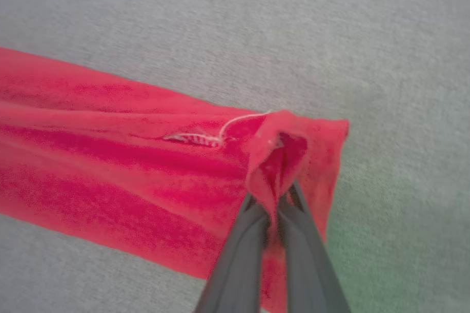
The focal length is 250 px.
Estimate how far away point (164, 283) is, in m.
0.150
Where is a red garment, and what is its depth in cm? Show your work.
Position in the image: (88, 152)
Endpoints: (110, 246), (145, 84)
Span in pixels = sqrt((145 - 110)**2 + (246 - 84)**2) = 166 px
Real span ~ 10.9 cm
Distance from the camera = focal length * real span / span in pixels = 250 * 10.9 / 166 = 16.4 cm
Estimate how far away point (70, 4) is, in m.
0.212
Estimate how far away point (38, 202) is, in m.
0.166
